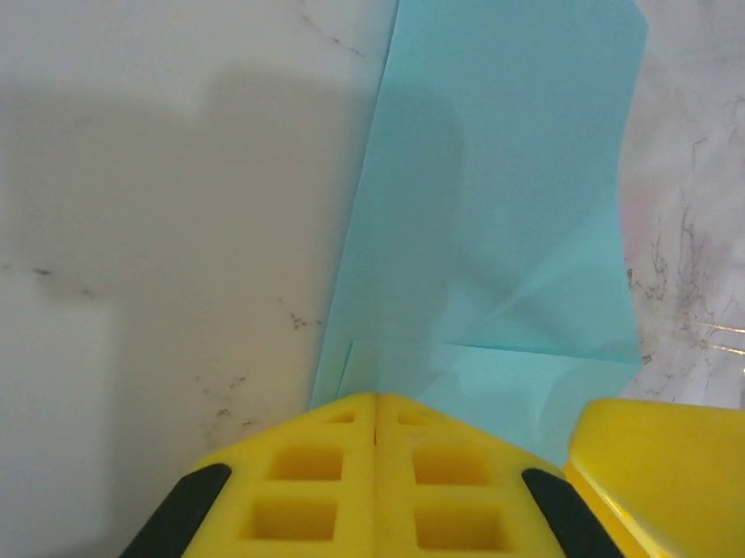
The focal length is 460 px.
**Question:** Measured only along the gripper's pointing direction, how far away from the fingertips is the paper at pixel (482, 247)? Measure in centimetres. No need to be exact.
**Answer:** 3

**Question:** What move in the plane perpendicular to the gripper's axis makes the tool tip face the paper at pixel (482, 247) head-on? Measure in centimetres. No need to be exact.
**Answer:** right: 2, then up: 3

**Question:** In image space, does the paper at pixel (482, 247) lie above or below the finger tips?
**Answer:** above

